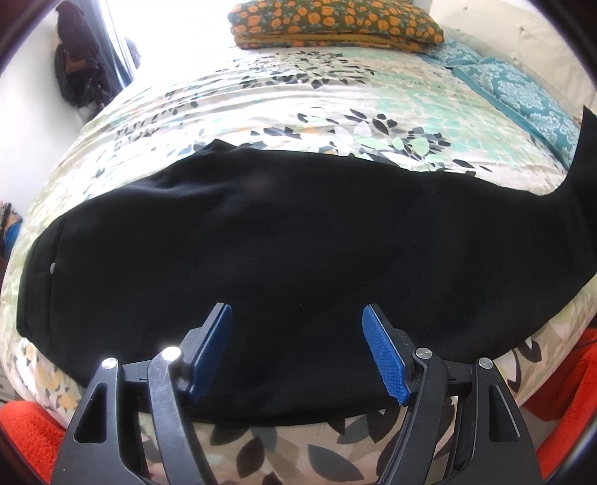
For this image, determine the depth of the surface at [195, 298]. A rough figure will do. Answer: 15 centimeters
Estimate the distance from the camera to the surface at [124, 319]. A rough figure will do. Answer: 13 centimeters
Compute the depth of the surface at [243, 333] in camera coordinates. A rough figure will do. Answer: 14 centimeters
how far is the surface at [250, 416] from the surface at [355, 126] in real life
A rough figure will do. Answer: 35 centimeters
